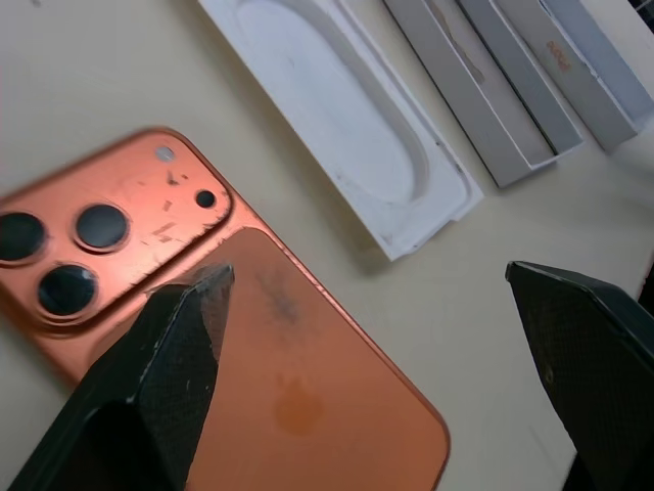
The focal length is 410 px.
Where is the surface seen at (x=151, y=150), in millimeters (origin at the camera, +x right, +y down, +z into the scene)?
(-60, -33, 138)

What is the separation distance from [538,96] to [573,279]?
0.27 meters

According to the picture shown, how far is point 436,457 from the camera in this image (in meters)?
0.14

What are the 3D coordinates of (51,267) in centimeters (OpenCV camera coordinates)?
(-7.7, 0.5, 11.2)

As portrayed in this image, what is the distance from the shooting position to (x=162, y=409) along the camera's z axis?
0.198 feet

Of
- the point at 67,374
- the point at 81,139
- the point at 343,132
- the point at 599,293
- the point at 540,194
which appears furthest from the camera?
the point at 540,194

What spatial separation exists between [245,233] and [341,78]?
0.11 metres

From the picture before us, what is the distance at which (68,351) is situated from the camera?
0.11 metres

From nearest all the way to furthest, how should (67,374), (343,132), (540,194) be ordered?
(67,374) → (343,132) → (540,194)

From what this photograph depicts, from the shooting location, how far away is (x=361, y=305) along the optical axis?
0.543 feet

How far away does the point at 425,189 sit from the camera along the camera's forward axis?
206 millimetres

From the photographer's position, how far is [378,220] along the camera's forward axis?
0.599ft

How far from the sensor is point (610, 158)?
0.32 metres

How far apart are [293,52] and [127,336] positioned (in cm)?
17.4

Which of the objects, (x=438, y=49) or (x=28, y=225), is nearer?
(x=28, y=225)

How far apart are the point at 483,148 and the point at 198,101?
16.5 cm

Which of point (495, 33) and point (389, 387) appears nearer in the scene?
point (389, 387)

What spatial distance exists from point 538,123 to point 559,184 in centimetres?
5.1

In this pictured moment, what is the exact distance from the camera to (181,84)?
164mm

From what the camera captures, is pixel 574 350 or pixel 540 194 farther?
pixel 540 194

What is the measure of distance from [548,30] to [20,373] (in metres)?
0.42

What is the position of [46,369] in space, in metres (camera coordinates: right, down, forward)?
(-0.079, 0.034, 0.112)

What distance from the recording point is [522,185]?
0.820ft
